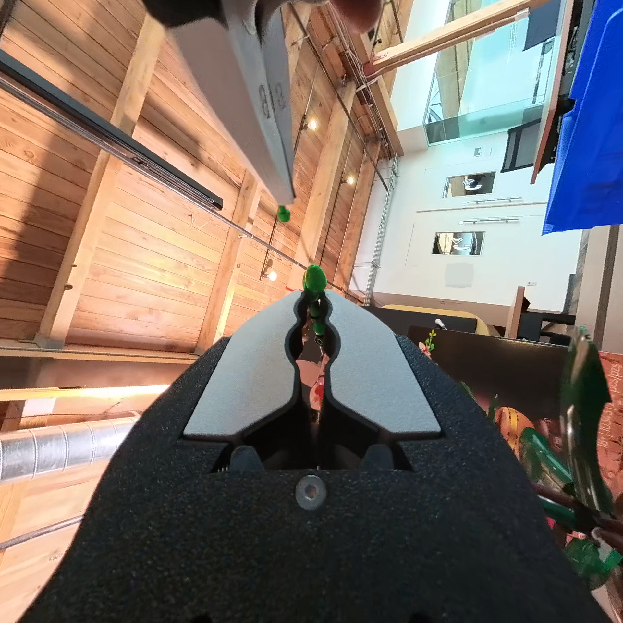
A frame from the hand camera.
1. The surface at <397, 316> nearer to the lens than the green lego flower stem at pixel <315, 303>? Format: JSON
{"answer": false}
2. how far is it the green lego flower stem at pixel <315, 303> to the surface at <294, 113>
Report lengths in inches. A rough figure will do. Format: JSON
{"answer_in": 171}
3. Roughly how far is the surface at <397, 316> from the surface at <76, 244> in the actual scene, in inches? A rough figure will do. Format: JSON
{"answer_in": 90}
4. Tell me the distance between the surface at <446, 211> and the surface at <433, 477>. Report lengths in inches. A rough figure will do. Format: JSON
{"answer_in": 222}
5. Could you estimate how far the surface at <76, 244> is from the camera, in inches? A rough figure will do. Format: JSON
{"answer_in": 72}
